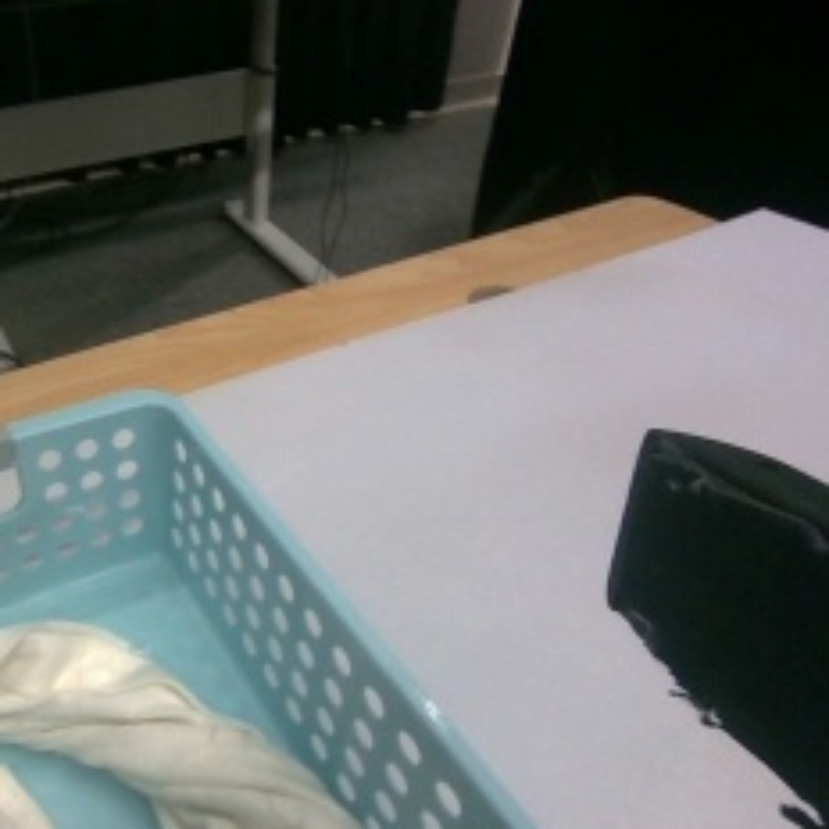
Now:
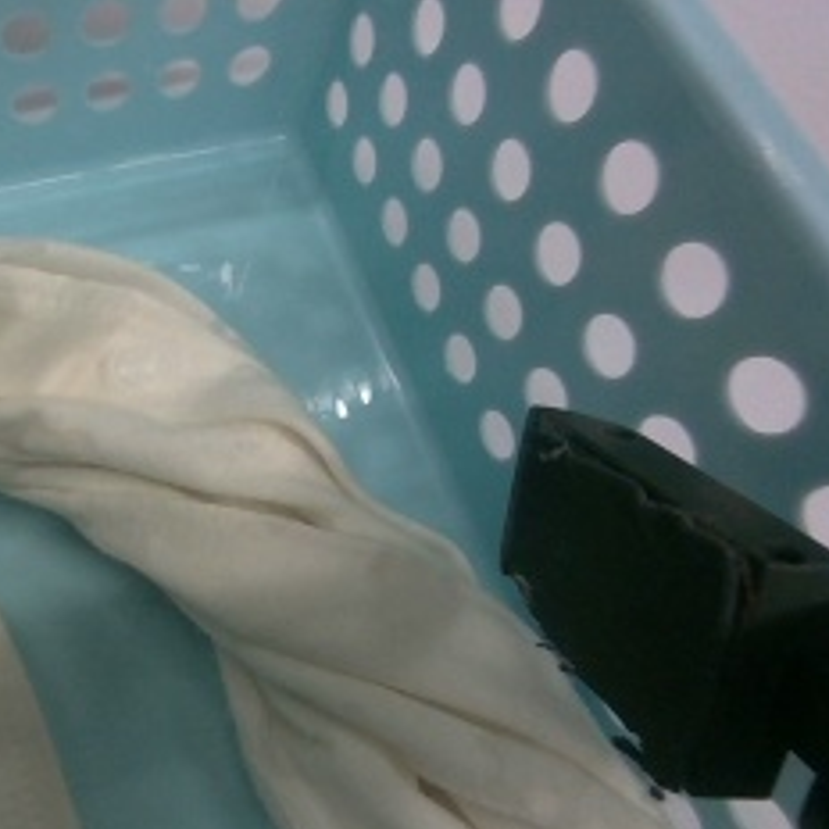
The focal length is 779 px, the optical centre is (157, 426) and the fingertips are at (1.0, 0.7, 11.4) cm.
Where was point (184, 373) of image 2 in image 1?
[117, 671]
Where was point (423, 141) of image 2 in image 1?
[208, 550]
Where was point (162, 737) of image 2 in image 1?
out of view
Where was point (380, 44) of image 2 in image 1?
[184, 513]
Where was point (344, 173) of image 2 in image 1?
[187, 568]
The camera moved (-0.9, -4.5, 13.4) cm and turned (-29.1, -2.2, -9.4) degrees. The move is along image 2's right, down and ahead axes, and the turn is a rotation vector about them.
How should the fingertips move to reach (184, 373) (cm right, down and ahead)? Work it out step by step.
In image 1: (117, 671)
Lens distortion: small
With the camera's turn undone = (117, 671) rotated by (29.1, 2.2, 9.4) degrees = (142, 260)
Shift in y = 260 - 373 = -113 px
Pixels from centre = 260 - 426 = -166 px
Depth = (focal length * move down - pixels from centre * move ahead) / shift = (779 * (-4.5) - (-166) * 13.4) / (-113) = (-3505.5 - (-2224.4)) / (-113) = -1281.1 / (-113) = 11.3 cm
Right of the camera = (x - centre x) * depth / focal length = (184 - 157) * 11.3 / 779 = 0.4 cm
Down from the camera = (y - centre y) * depth / focal length = (373 - 426) * 11.3 / 779 = -0.8 cm
Offset = (right, down, depth) - fingertips = (0.4, -0.8, 11.3) - (1.0, 0.7, 11.4) = (-0.6, -1.5, -0.1) cm
Would the fingertips close on that exact spot? maybe
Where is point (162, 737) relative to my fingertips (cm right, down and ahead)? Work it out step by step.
In image 1: out of view, so can't triangulate
Depth: about 13.1 cm
Right of the camera = (x - centre x) * depth / focal length = (162 - 157) * 13.1 / 779 = 0.1 cm
Down from the camera = (y - centre y) * depth / focal length = (737 - 426) * 13.1 / 779 = 5.2 cm
Offset = (right, down, depth) - fingertips = (0.1, 5.2, 13.1) - (1.0, 0.7, 11.4) = (-0.9, 4.5, 1.7) cm
Would the fingertips close on that exact spot? no
